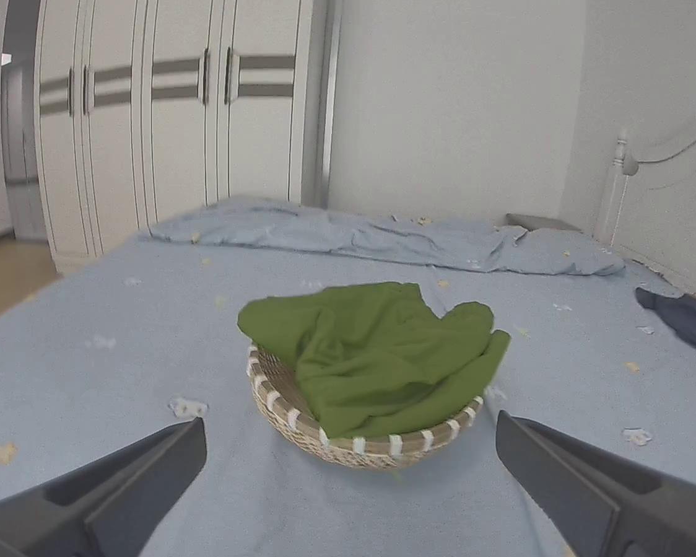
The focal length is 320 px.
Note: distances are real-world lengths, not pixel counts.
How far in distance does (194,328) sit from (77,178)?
1.59 metres

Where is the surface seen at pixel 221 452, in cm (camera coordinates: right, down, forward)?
(-13.5, 18.7, 30.7)

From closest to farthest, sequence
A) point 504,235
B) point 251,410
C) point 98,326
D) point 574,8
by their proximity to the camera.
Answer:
point 251,410 → point 98,326 → point 504,235 → point 574,8

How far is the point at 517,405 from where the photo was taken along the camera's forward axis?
39.9cm

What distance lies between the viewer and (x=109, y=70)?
115.8cm

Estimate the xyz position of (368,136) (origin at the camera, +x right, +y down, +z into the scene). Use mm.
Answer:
(120, -826, 1767)

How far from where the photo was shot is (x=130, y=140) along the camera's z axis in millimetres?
1301

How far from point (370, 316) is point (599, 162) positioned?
186.9 centimetres

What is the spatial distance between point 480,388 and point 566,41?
2.31 metres

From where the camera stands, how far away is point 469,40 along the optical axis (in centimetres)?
151.6

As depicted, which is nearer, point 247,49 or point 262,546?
point 262,546

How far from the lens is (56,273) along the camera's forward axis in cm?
159.7

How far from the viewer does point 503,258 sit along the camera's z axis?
911mm

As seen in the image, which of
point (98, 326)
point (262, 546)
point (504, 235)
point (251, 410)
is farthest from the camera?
point (504, 235)

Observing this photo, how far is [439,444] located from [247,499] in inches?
7.29

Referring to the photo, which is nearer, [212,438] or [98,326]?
[212,438]

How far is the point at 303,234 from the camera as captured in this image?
941mm

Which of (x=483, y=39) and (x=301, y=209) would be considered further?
(x=483, y=39)

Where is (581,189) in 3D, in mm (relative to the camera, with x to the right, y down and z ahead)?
(1424, -526, 1639)

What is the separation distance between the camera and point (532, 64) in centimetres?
153.9

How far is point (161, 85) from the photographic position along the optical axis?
1203 mm

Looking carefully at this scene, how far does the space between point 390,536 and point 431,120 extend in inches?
75.79

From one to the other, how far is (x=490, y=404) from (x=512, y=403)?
35 mm
